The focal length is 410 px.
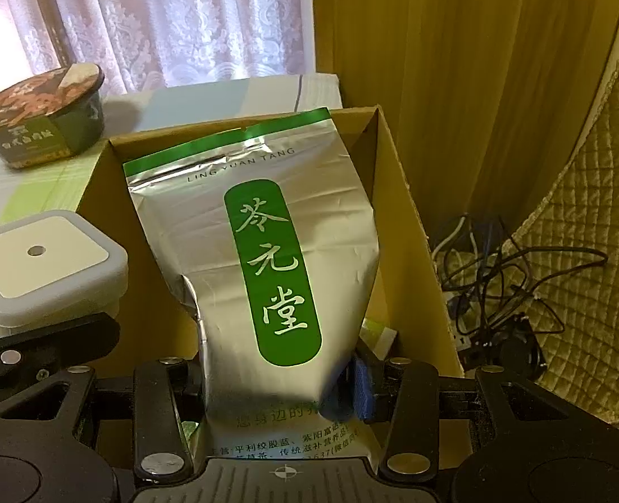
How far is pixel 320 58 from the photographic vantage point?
1.799ft

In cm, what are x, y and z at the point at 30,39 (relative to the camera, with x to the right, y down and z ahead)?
(-98.8, -75.7, 111.7)

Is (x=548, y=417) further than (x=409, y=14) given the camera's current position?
No

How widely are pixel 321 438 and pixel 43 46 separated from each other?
5.300 feet

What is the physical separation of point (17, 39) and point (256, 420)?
5.443 feet

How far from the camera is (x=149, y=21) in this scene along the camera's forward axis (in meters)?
1.246

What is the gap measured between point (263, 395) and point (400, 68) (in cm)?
56.6

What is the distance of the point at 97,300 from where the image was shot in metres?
0.141

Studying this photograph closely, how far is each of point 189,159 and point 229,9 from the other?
1359 mm

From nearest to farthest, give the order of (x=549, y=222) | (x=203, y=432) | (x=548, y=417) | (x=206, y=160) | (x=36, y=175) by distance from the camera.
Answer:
(x=548, y=417) → (x=203, y=432) → (x=206, y=160) → (x=36, y=175) → (x=549, y=222)

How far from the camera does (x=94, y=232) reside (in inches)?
6.47

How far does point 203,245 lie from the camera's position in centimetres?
11.4

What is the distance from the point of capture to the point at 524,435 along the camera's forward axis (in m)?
0.062

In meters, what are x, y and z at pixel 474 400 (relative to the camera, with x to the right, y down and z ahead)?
(0.037, 0.033, 0.085)

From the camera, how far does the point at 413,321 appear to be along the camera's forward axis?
0.251 m

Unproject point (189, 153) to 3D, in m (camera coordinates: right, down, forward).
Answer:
(-0.039, -0.032, 0.132)

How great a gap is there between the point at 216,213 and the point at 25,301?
0.246 feet

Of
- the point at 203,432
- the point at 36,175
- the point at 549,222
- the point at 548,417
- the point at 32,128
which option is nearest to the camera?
the point at 548,417

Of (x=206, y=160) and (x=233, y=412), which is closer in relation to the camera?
(x=233, y=412)

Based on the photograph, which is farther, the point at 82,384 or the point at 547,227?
the point at 547,227

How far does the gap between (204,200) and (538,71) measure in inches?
25.67

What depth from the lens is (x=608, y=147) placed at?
0.490 metres

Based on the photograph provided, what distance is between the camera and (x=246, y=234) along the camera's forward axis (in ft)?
0.377
